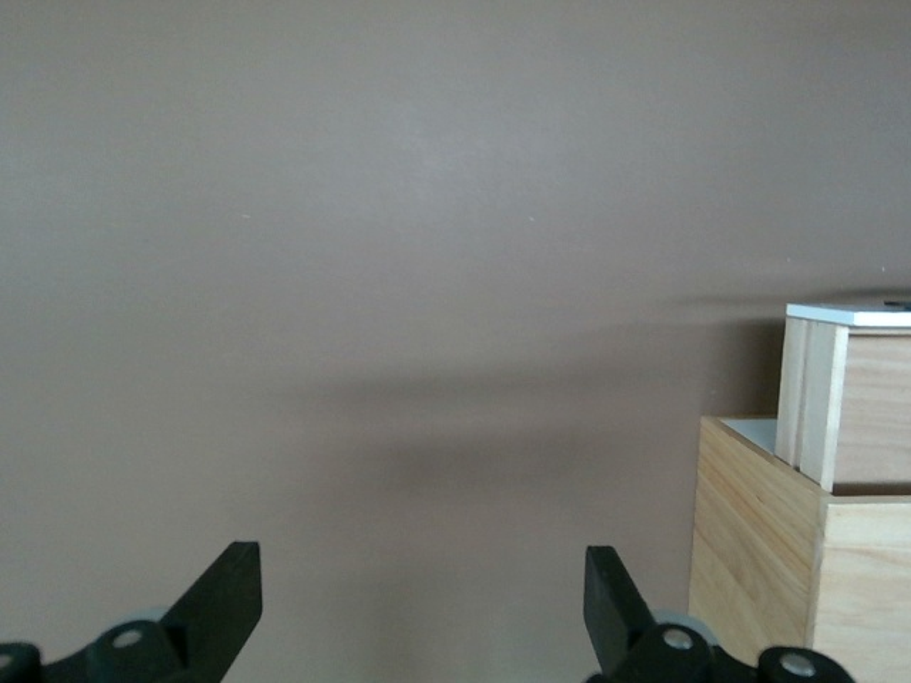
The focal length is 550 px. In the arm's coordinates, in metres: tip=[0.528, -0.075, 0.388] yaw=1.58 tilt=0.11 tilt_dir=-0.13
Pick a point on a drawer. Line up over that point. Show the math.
Drawer: pixel (854, 406)
Where the gripper would land: (456, 330)
Gap right in the picture ≈ 0.302 m
Gap up in the picture ≈ -0.037 m
Picture right, in the arm's axes = (cos(yaw), sin(yaw)) = (cos(1.58), sin(1.58)) = (-0.009, 1.000)
Picture up, in the arm's axes = (-sin(yaw), cos(yaw)) = (-1.000, -0.009)
Move = gap right · picture right + gap up · picture up = 0.302 · (-0.009, 1.000) + (-0.037) · (-1.000, -0.009) = (0.034, 0.302) m
Target = tip + move = (0.528, -0.075) + (0.034, 0.302) = (0.562, 0.227) m
Distance to move = √(0.034² + 0.302²) = 0.304 m
Lined up to begin with (within 0.02 m)? 0.304 ≥ 0.02, so no
